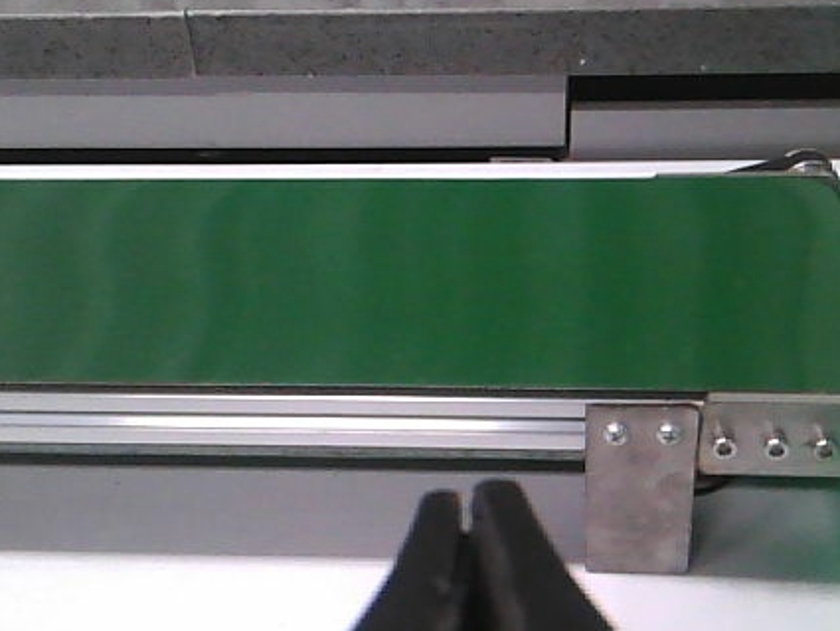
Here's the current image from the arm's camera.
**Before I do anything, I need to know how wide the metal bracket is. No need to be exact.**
3 centimetres.

